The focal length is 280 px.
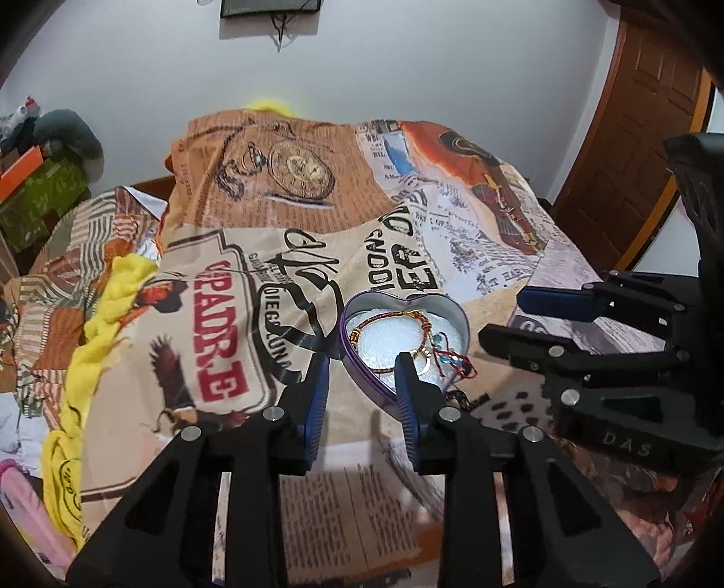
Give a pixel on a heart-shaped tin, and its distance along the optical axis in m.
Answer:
(455, 317), 0.220 m

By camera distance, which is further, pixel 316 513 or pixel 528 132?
pixel 528 132

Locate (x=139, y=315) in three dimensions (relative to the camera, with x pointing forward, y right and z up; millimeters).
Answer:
(186, -195, -19)

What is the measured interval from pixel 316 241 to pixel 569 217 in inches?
81.39

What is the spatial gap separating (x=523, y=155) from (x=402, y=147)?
1.422 meters

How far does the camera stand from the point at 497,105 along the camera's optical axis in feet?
3.825

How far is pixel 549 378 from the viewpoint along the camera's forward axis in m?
0.088

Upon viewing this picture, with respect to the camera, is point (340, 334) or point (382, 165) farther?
point (382, 165)

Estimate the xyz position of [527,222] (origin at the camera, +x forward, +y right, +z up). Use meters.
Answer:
(0.448, 0.314, 0.135)

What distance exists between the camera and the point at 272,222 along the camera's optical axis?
37.5 cm

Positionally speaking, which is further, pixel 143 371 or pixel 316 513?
pixel 143 371

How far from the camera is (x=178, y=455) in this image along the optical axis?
54 mm

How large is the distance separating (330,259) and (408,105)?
48.19 inches

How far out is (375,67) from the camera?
0.940m

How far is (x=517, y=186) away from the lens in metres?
0.529

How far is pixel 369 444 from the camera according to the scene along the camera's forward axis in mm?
175

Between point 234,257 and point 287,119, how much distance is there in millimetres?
347

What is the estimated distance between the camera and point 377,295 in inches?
8.66
